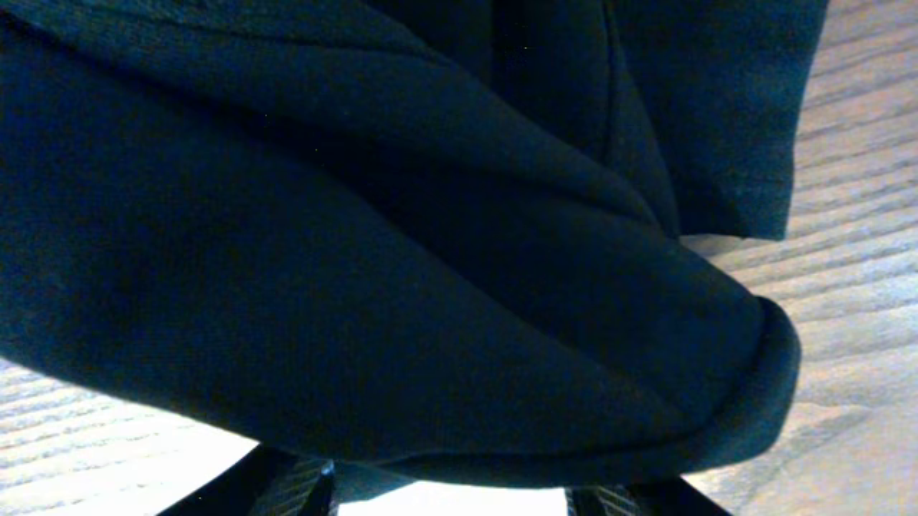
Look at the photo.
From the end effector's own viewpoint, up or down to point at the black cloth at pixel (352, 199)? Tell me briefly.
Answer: Up.
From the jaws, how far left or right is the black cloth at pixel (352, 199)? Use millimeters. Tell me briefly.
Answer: Around 16 millimeters to the left.
